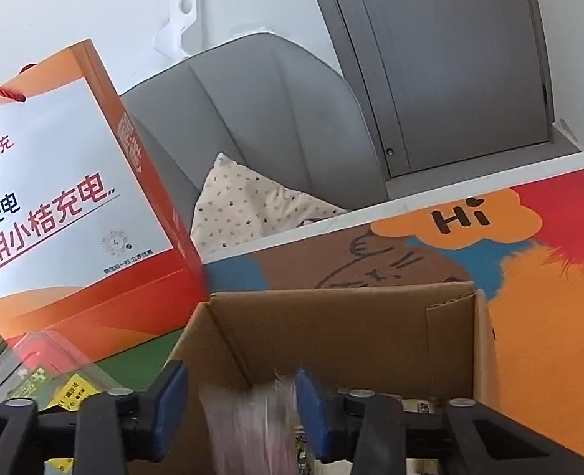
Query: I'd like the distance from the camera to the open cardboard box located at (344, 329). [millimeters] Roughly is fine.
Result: 240 millimeters
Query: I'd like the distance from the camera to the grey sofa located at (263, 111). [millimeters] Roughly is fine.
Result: 868 millimeters
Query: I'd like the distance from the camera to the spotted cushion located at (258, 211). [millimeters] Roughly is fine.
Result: 844 millimeters
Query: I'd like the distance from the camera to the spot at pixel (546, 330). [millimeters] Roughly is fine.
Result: 286 millimeters
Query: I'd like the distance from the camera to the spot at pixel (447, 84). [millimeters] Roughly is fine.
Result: 1758 millimeters
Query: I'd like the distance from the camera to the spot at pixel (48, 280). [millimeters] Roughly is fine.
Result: 363 millimeters
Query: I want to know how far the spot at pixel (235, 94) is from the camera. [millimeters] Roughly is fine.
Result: 857 millimeters
